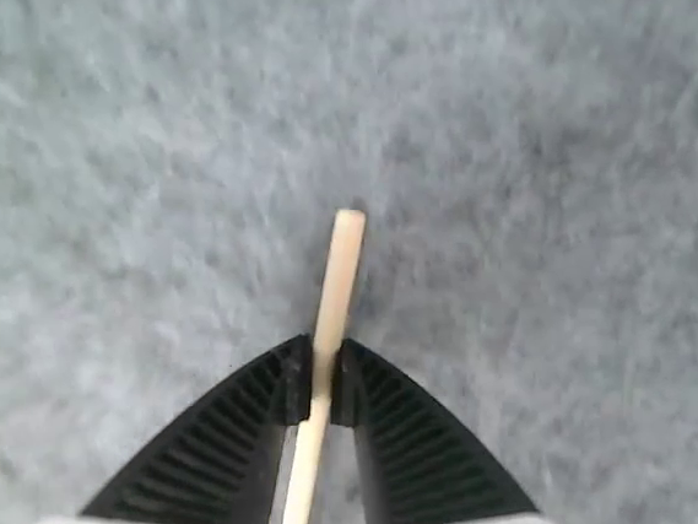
Q: Which is closest to the camera between the point at column 91, row 410 and the point at column 378, row 481?
A: point at column 378, row 481
Q: Which is closest to the camera between the point at column 244, row 447 and the point at column 212, row 323?
A: point at column 244, row 447
Q: distance from camera to the single chopstick seen at column 342, row 258? I need it in centimeters.
A: 11.3
Q: Work out how far the point at column 124, row 107 is from the camera's viewpoint. I need it in centimeters.
A: 10.7
Q: Find the distance between the point at column 190, row 158 and the camera. I need it in centimeters.
A: 11.0
Q: distance from the single chopstick seen at column 342, row 258 to the point at column 378, row 481? I need it in centimeters.
A: 4.4
